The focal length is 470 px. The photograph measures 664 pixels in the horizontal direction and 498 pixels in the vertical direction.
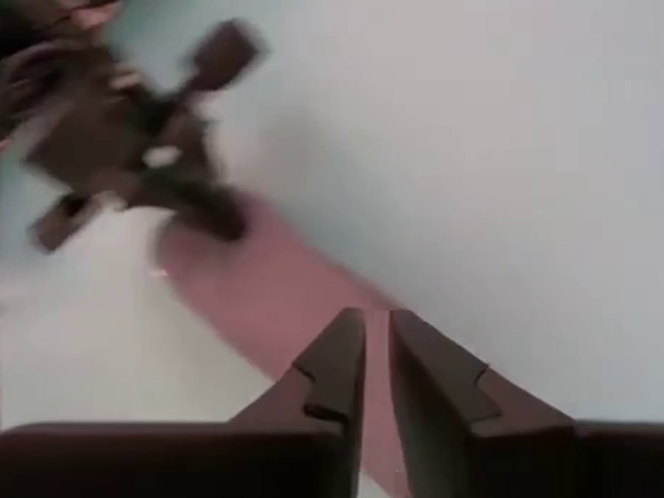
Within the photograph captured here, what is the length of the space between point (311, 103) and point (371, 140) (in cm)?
8.0

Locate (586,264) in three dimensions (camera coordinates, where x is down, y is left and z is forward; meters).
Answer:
(0.008, -0.133, 0.244)

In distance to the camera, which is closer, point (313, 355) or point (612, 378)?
point (313, 355)

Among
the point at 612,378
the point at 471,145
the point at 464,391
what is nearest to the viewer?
the point at 464,391

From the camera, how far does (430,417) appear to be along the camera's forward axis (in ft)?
0.252

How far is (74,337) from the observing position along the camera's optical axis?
1.539ft

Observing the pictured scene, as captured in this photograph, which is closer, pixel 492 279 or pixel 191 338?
pixel 492 279

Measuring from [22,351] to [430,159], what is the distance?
0.489 m

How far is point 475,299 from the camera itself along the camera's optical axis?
0.269 m

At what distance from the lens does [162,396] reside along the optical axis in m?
0.377

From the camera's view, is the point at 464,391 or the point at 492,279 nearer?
the point at 464,391

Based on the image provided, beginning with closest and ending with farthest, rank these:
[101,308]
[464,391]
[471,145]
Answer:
1. [464,391]
2. [471,145]
3. [101,308]

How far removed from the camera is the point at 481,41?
1.070 feet

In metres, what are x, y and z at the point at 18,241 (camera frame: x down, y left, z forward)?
(-0.009, 0.409, 0.601)

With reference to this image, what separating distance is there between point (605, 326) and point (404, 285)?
0.111 metres

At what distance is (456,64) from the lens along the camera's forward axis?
1.085 feet

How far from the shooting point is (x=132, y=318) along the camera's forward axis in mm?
431

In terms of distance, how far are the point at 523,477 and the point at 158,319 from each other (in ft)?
1.320

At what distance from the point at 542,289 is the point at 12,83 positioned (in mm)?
280

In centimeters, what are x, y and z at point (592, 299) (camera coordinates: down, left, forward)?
(2.6, -13.2, 23.7)

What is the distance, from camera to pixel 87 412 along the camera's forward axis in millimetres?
420

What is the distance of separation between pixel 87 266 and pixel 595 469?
0.546 meters

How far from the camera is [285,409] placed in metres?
0.061
